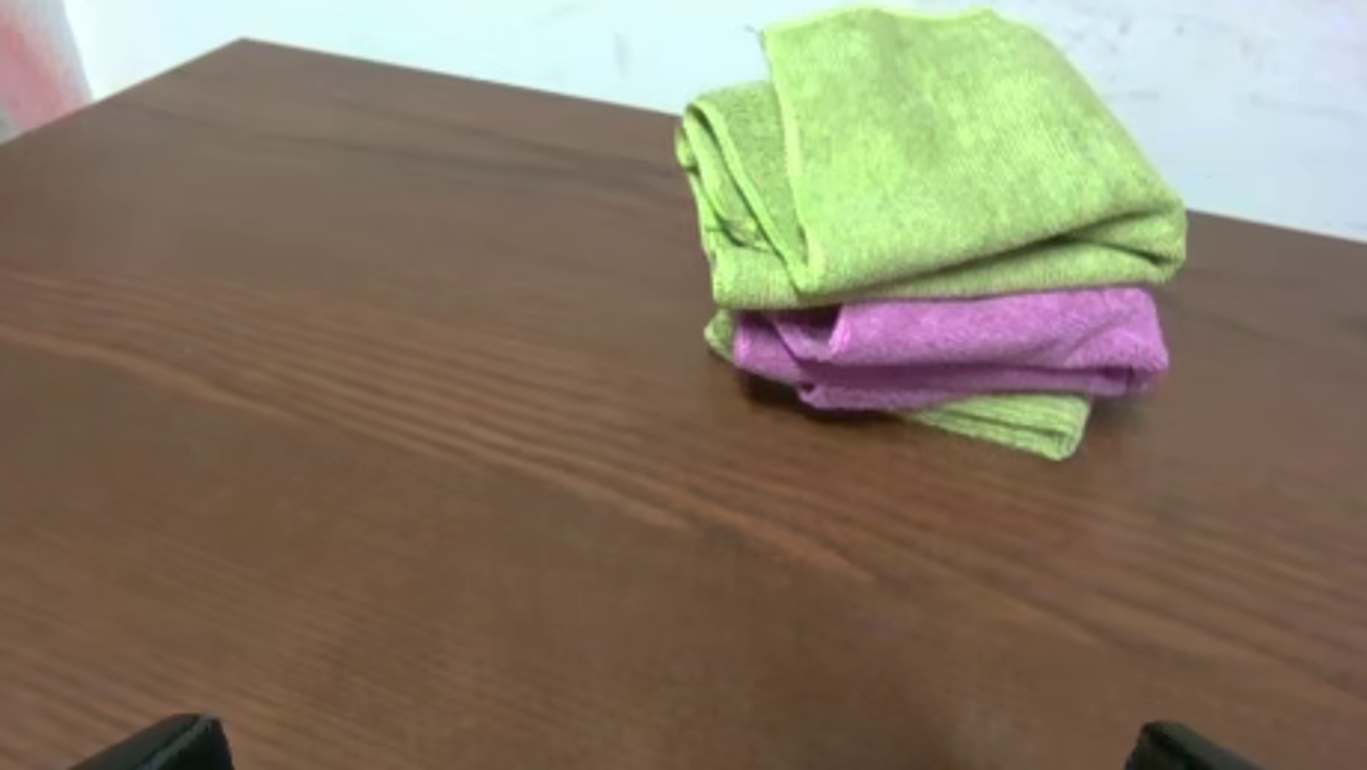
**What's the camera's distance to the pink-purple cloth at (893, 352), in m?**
Roughly 0.323 m.

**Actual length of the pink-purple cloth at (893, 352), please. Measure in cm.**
It comes to about 14.6 cm.

